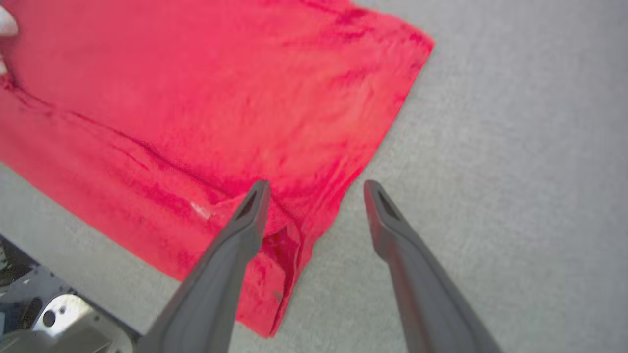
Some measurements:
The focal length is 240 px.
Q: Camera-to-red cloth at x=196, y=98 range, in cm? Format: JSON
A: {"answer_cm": 18.3}
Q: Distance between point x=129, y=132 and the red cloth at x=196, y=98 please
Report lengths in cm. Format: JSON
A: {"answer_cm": 5.7}
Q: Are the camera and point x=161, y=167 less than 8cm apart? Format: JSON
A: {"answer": false}
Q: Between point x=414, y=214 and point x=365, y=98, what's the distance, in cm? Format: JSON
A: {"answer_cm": 9.4}
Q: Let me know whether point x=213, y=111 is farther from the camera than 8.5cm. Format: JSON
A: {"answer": true}
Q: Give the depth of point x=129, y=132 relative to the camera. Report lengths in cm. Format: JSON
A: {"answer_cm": 18.1}
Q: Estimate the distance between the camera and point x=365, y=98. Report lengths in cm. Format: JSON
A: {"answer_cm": 18.2}
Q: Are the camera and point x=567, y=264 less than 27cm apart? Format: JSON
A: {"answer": true}
